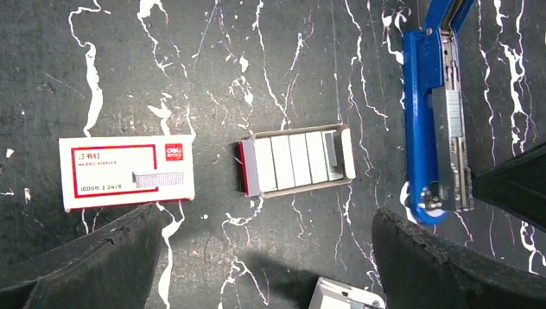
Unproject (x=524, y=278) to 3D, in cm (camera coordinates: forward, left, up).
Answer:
(7.7, -5.3, -2.6)

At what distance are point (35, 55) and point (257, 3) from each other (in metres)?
0.136

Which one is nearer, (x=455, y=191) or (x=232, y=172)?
(x=232, y=172)

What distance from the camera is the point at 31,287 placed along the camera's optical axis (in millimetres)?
69

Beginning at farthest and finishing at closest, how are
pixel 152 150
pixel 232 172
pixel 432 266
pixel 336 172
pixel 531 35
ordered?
pixel 531 35, pixel 336 172, pixel 232 172, pixel 152 150, pixel 432 266

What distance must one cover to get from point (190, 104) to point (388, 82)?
0.504 feet

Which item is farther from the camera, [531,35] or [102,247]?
[531,35]

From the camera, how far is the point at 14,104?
197 millimetres

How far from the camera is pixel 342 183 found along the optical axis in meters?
0.269

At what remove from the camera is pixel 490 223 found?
331 mm

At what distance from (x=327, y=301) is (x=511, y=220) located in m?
0.243

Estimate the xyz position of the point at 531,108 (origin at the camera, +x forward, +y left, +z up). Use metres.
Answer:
(0.355, -0.247, 0.044)

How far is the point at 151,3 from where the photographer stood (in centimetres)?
22.6

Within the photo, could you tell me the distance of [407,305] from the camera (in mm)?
108

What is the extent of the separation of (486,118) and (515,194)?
8.6 centimetres

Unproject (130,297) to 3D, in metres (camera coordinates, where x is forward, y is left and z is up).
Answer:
(0.115, 0.045, -0.045)

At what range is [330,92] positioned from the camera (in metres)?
0.271

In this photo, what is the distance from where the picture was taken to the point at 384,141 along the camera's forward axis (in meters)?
0.288

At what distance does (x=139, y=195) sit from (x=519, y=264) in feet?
1.137

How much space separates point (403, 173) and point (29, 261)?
26.3cm

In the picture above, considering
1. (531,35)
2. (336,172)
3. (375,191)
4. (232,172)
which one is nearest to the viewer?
(232,172)

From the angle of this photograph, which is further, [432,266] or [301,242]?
[301,242]

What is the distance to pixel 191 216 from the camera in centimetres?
23.1
